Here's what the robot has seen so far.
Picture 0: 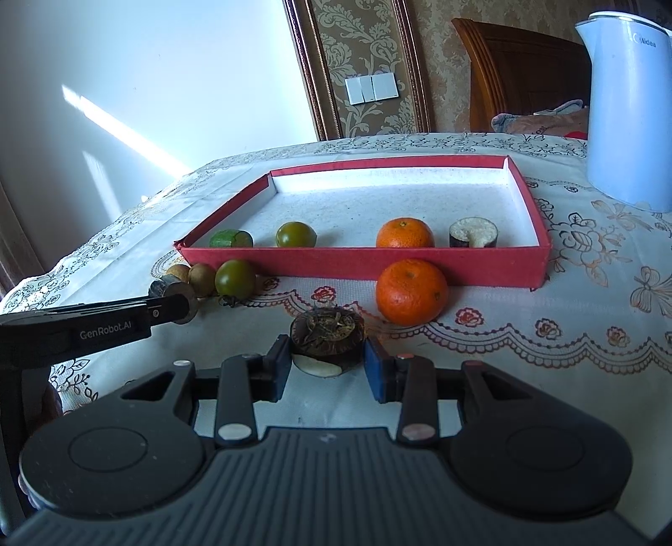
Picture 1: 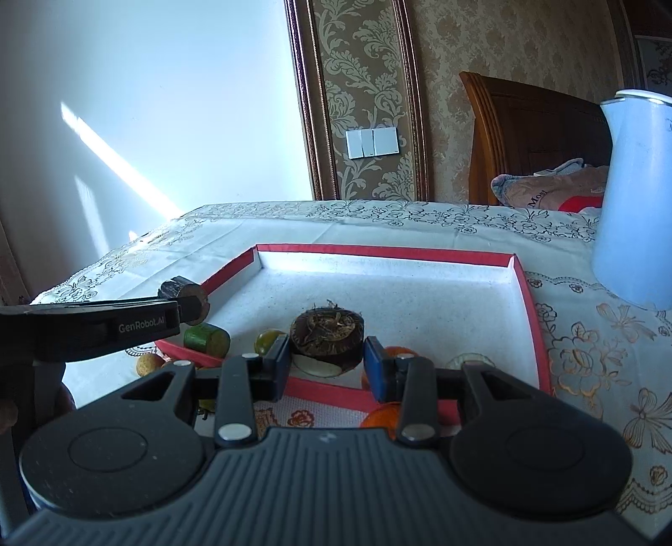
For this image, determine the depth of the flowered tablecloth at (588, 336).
20.4 cm
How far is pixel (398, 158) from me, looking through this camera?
99.0 cm
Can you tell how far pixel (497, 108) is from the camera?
96.1 cm
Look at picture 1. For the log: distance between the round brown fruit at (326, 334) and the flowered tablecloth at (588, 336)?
25.0 cm
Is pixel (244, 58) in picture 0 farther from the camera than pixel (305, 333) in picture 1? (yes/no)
yes
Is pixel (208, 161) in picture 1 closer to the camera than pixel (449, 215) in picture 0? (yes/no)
no
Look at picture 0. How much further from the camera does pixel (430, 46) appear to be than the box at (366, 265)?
69.5 cm
